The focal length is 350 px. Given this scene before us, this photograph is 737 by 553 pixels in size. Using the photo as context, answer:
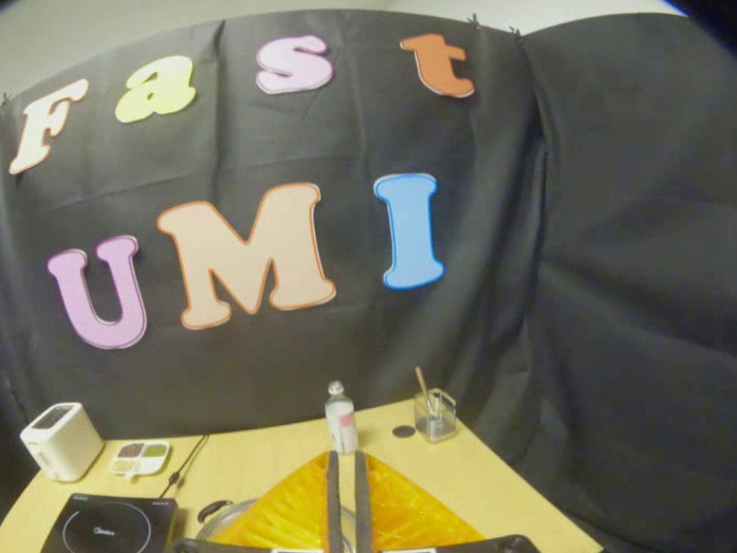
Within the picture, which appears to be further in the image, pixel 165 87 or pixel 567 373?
pixel 567 373

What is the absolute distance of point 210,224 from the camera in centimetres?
71.6

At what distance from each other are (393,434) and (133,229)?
84.9 centimetres

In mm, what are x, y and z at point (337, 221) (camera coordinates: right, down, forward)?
(-71, -151, 802)

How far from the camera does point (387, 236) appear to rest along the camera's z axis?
2.748ft

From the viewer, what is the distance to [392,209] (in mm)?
826

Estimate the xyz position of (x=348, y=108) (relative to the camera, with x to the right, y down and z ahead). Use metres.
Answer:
(-0.041, -0.492, 0.771)

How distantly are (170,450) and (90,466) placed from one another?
0.859 feet

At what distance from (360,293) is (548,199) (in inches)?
25.71

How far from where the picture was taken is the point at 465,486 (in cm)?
50.3

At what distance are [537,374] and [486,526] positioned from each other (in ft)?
2.240

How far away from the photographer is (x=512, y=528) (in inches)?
14.33

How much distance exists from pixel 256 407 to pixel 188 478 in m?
0.288

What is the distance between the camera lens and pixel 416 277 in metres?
0.867

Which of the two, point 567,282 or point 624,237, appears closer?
point 624,237

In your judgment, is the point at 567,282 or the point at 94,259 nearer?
the point at 94,259

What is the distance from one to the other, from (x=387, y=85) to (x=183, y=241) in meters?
0.694

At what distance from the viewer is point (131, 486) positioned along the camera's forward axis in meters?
0.480

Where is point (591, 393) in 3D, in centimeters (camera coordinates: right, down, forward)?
(63.5, 34.3, 74.3)

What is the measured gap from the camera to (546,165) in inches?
35.19

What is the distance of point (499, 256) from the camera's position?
3.098 feet
